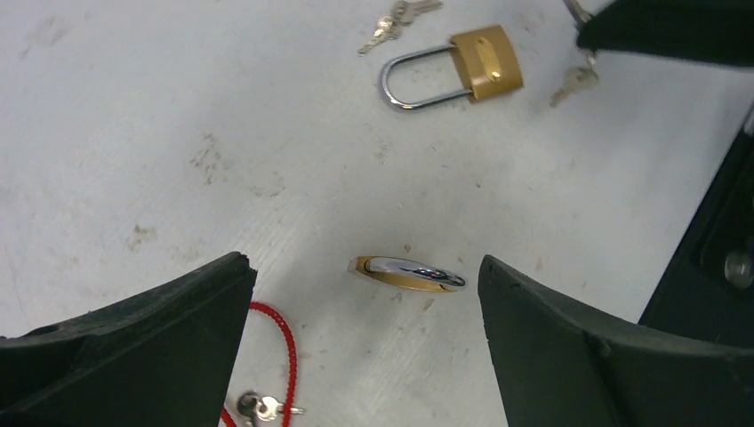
Operator: Which direction, left or right, aligns the end effector with the brass padlock at (480,48)?
Robot: Right
Operator: From the tips of the fingers, how far forward along the approach axis is the slim silver key at (389,28)?
Robot: 23.5cm
Operator: remaining TCP advance to the brass padlock at (480,48)?
Robot: 21.8cm
Operator: Check: the slim silver key at (389,28) lies to the left of the end effector?
Robot: No
